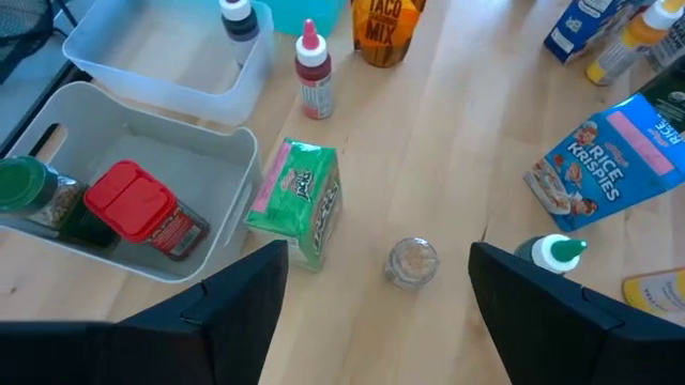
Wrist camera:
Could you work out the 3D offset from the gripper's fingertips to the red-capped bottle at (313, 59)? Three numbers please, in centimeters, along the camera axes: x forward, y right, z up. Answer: (20.2, -3.9, 14.2)
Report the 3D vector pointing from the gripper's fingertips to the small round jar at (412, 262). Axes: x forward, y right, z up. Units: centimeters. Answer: (17.1, 4.4, -3.5)
